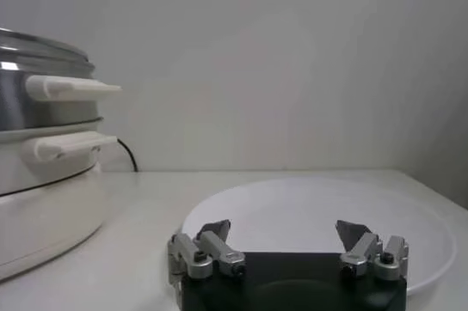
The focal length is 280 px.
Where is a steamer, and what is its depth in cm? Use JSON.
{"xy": [35, 198], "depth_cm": 28.4}
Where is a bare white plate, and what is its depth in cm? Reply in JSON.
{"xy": [319, 215], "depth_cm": 42.8}
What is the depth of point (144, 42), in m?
0.622
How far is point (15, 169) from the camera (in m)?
0.267
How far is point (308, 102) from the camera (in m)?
0.656
